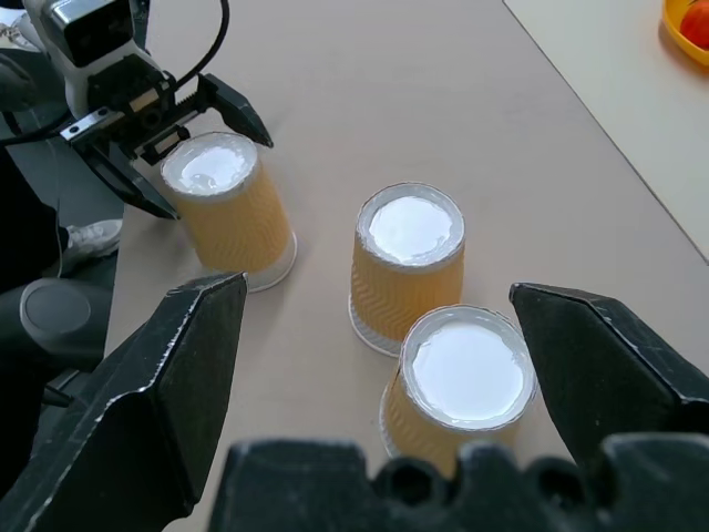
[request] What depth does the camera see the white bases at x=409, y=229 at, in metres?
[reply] about 0.223 m
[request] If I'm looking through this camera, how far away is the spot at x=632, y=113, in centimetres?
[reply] about 40.3 cm
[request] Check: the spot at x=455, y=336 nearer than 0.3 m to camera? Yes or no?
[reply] yes
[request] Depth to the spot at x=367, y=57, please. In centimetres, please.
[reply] about 47.2 cm
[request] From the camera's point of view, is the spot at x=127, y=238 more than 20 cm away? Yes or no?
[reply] yes
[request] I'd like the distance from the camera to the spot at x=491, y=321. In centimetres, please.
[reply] about 19.0 cm
